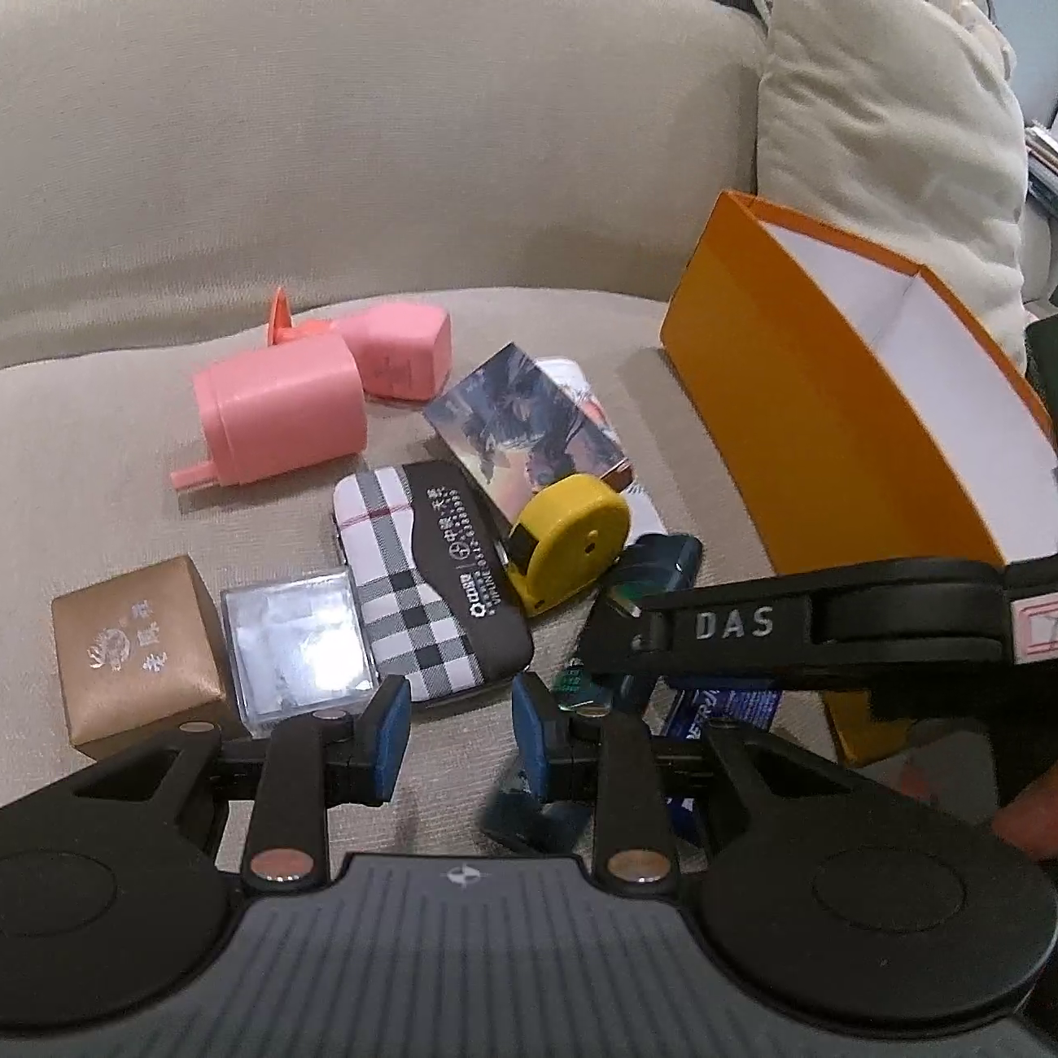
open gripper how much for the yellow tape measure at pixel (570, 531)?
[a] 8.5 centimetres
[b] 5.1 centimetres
[b]

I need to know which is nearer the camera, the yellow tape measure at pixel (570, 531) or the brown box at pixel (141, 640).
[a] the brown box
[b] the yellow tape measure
[a]

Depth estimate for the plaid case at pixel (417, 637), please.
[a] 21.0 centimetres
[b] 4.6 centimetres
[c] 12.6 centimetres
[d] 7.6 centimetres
[a]

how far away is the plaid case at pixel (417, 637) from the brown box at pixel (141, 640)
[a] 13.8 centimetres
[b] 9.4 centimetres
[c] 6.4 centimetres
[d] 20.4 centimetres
[b]

